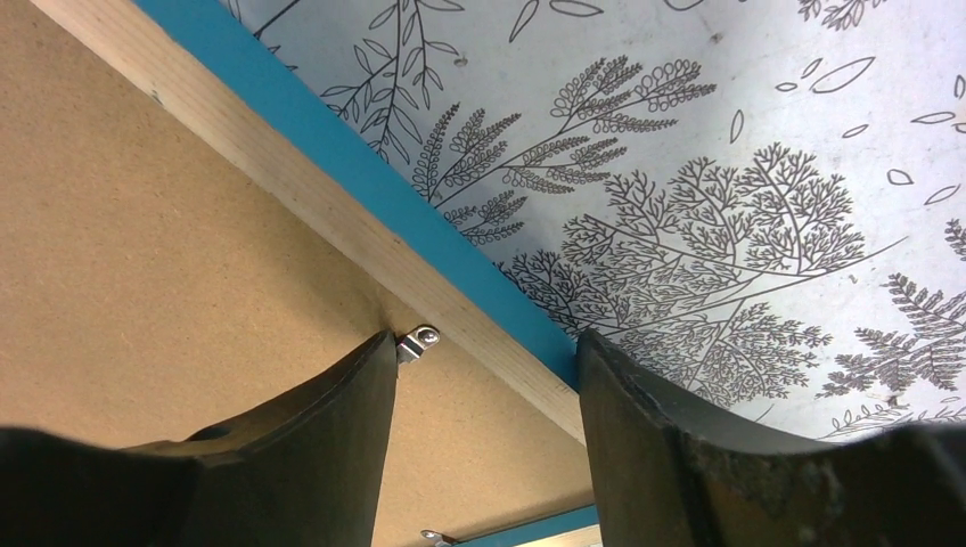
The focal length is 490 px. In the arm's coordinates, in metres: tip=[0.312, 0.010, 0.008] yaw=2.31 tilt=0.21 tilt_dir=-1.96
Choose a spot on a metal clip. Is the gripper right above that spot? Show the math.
Metal clip: pixel (420, 339)
Where the gripper would land: (485, 339)
Error right in the image ≈ -0.019 m
Error up in the image ≈ 0.003 m
Image right, in the arm's axes = (cos(yaw), sin(yaw)) = (cos(2.31), sin(2.31)) = (-0.674, 0.739)
Image up, in the arm's axes = (-sin(yaw), cos(yaw)) = (-0.739, -0.674)
Move = error right · image right + error up · image up = -0.019 · (-0.674, 0.739) + 0.003 · (-0.739, -0.674) = (0.011, -0.016) m
New position = tip + move = (0.312, 0.010) + (0.011, -0.016) = (0.323, -0.006) m
Length of the move = √(0.011² + (-0.016)²) = 0.019 m
Lined up (within 0.02 m)? 0.019 < 0.02, so yes
